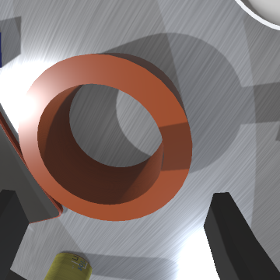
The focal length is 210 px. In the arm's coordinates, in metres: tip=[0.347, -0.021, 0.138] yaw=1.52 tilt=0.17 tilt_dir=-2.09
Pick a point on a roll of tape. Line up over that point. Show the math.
Roll of tape: pixel (86, 173)
Spot straight below the gripper: (137, 140)
Gap right in the image ≈ -0.035 m
Gap up in the image ≈ -0.021 m
Image right, in the arm's axes = (cos(yaw), sin(yaw)) = (cos(1.52), sin(1.52)) = (0.051, 0.999)
Image up, in the arm's axes = (-sin(yaw), cos(yaw)) = (-0.999, 0.051)
Move = gap right × image right + gap up × image up = -0.035 × (0.051, 0.999) + (-0.021) × (-0.999, 0.051) = (0.019, -0.036) m
Target = tip + move = (0.347, -0.021) + (0.019, -0.036) = (0.366, -0.057) m
Length of the move = √(0.019² + (-0.036)²) = 0.041 m
Lined up to begin with (within 0.02 m)? 0.041 ≥ 0.02, so no
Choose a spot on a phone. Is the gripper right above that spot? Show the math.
Phone: pixel (1, 154)
Spot straight below the gripper: (137, 140)
Gap right in the image ≈ -0.134 m
Gap up in the image ≈ -0.021 m
Image right, in the arm's axes = (cos(yaw), sin(yaw)) = (cos(1.52), sin(1.52)) = (0.051, 0.999)
Image up, in the arm's axes = (-sin(yaw), cos(yaw)) = (-0.999, 0.051)
Move = gap right × image right + gap up × image up = -0.134 × (0.051, 0.999) + (-0.021) × (-0.999, 0.051) = (0.014, -0.135) m
Target = tip + move = (0.347, -0.021) + (0.014, -0.135) = (0.361, -0.156) m
Length of the move = √(0.014² + (-0.135)²) = 0.136 m
Lined up (within 0.02 m)? 0.136 ≥ 0.02, so no
